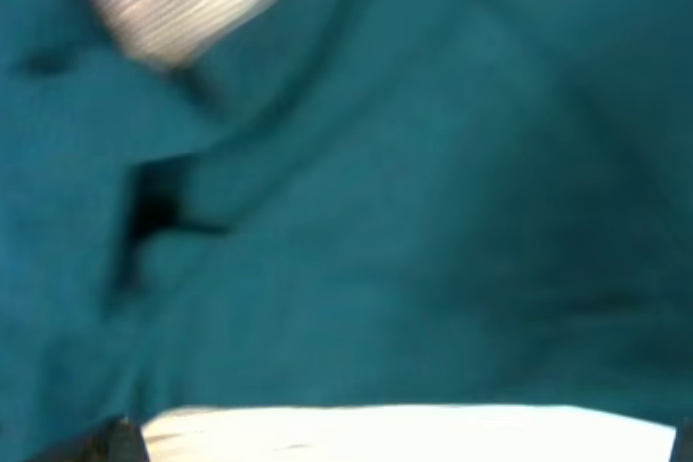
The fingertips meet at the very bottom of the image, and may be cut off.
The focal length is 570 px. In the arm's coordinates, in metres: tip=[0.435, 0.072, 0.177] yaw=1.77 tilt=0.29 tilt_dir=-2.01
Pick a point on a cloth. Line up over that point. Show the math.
Cloth: at (502, 184)
Where the gripper would land: (501, 219)
Offset right in the image ~ 0.000 m
Offset up in the image ~ 0.016 m
Image right, in the arm's axes = (cos(yaw), sin(yaw)) = (cos(1.77), sin(1.77)) = (-0.198, 0.980)
Image up, in the arm's axes = (-sin(yaw), cos(yaw)) = (-0.980, -0.198)
Move = offset right * image right + offset up * image up = 0.000 * (-0.198, 0.980) + 0.016 * (-0.980, -0.198) = (-0.016, -0.003) m
Target = tip + move = (0.435, 0.072) + (-0.016, -0.003) = (0.419, 0.069) m
Distance to move = sqrt((-0.016)**2 + (-0.003)**2) = 0.016 m
Lined up to begin with (within 0.02 m)? 0.016 < 0.02, so yes
